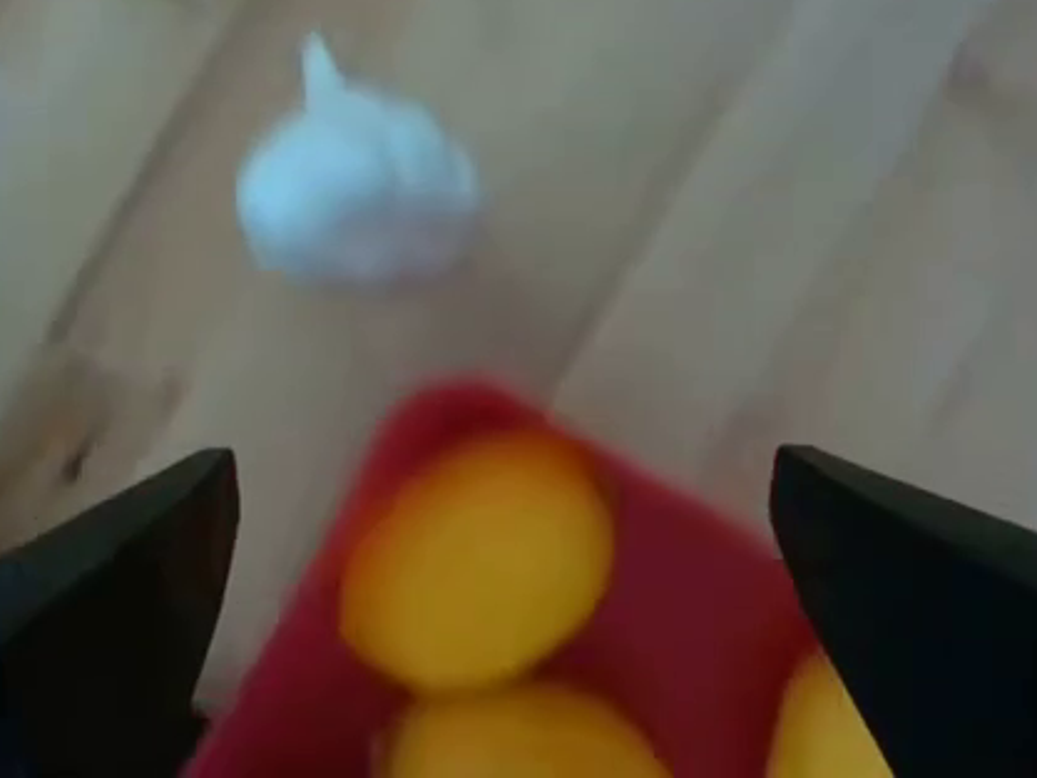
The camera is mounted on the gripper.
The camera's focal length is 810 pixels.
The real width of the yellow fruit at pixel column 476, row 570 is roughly 7 centimetres.
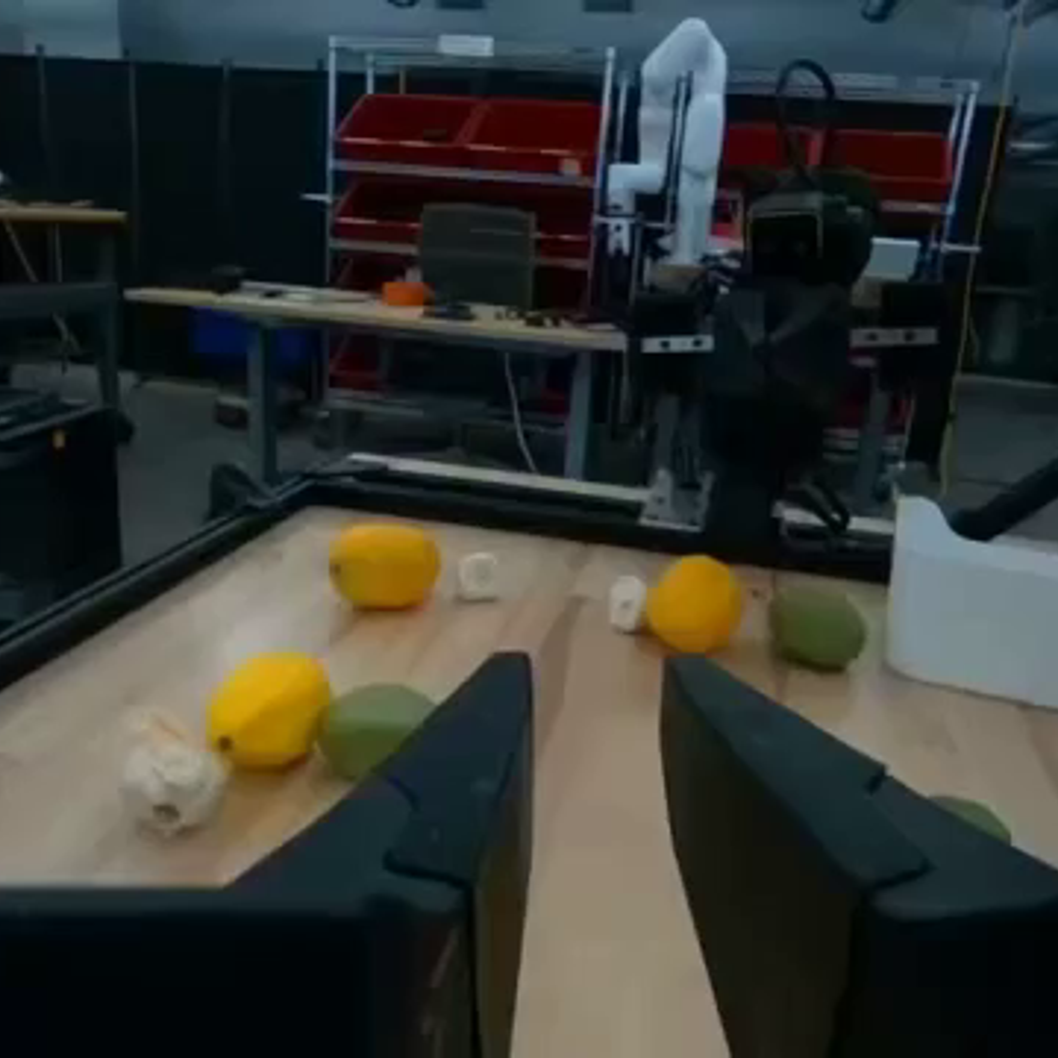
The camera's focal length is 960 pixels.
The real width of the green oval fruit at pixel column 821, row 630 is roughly 6 centimetres.
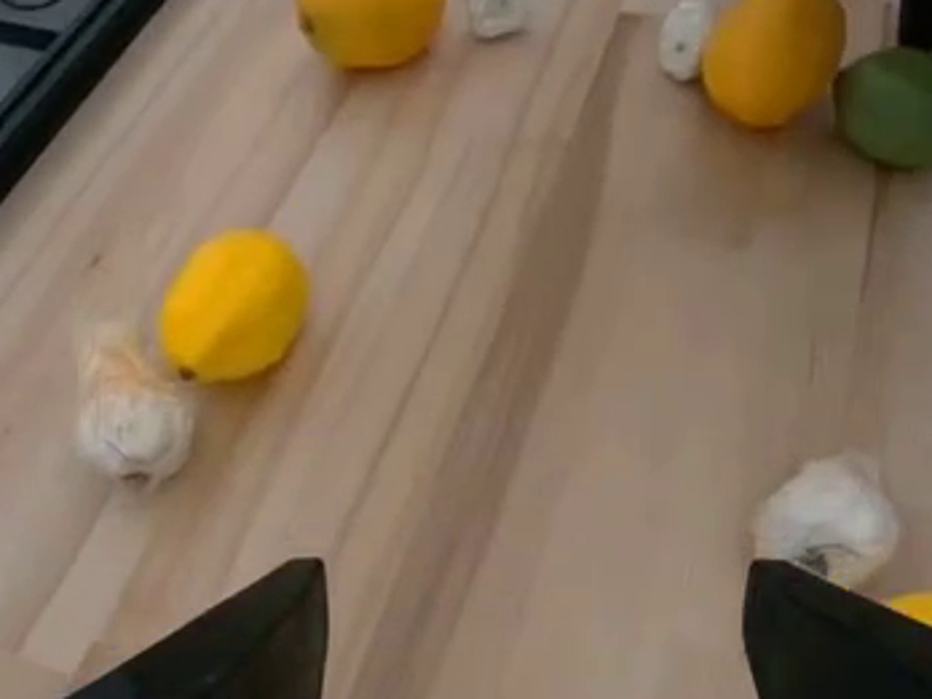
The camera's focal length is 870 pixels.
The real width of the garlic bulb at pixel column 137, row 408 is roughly 4 centimetres.
